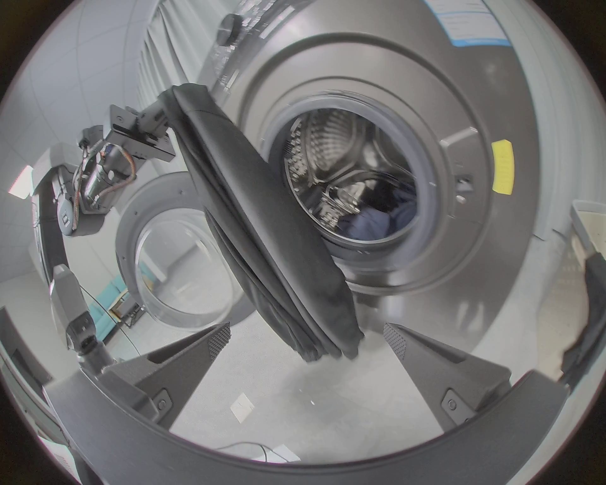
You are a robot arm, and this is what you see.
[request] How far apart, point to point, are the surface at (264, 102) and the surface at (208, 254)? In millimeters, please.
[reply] 352 mm.
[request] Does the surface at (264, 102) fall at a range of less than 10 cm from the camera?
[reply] No.
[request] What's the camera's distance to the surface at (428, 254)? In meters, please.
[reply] 0.212 m.
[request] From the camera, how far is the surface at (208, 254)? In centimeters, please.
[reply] 37.5 cm.
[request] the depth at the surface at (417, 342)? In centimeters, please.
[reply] 6.3 cm.
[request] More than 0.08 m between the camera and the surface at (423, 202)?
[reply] Yes.
